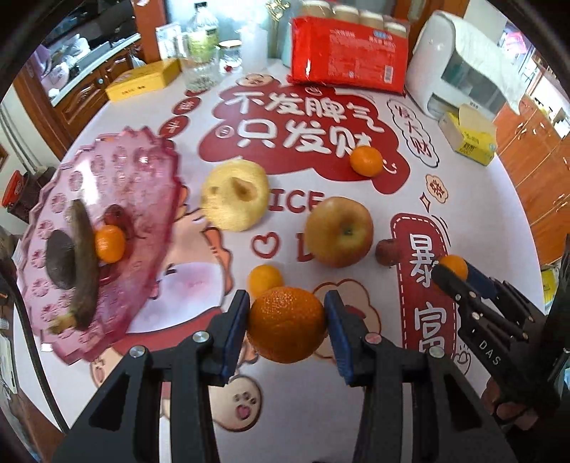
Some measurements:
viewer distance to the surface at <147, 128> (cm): 19.4
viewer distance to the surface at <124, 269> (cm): 19.8
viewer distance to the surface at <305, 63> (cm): 32.0
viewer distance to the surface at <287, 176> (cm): 26.4
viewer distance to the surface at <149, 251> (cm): 21.2
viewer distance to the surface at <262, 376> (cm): 17.5
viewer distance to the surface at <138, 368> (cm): 5.3
